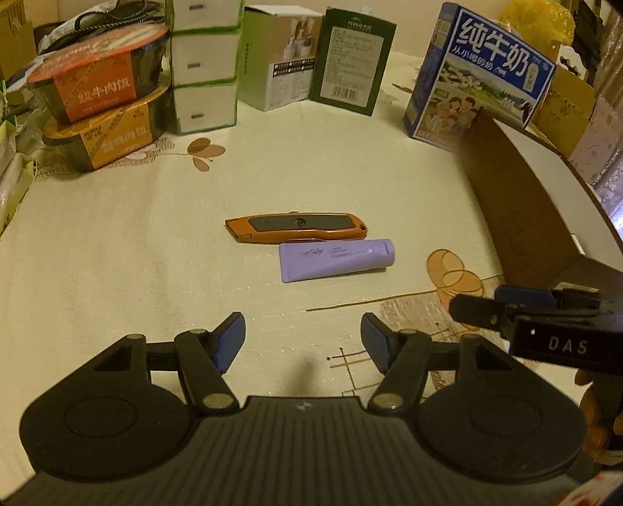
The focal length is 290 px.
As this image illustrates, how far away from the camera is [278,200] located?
33.7 cm

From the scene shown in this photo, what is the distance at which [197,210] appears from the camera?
310 millimetres

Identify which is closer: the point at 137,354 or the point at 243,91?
the point at 137,354

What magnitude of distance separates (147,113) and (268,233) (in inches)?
9.92

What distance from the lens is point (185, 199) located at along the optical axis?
0.32m

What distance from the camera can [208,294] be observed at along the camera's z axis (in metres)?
0.25

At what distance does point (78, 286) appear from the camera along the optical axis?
22.8 centimetres

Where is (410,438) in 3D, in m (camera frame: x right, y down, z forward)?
(0.022, 0.039, 0.047)

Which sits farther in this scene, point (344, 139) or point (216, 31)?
point (344, 139)

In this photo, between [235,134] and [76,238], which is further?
[235,134]

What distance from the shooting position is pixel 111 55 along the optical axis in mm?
225

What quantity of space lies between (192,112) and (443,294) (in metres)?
0.42

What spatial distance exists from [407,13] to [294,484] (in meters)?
1.41

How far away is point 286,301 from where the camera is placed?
258mm

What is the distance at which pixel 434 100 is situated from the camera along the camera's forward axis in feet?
1.41

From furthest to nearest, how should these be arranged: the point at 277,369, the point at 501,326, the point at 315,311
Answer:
the point at 315,311
the point at 277,369
the point at 501,326

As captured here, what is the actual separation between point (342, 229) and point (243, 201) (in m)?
0.12

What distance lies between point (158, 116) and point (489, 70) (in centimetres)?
54.6

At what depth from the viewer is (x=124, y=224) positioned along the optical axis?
28.4cm

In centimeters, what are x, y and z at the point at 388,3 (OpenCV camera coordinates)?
(35.0, -100.7, 84.5)

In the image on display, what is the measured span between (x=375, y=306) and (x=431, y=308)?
0.06 metres

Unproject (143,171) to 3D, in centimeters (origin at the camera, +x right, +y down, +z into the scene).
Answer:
(-21.6, -10.2, 34.1)

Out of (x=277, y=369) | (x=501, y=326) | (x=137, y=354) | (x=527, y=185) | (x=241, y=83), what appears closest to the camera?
(x=137, y=354)
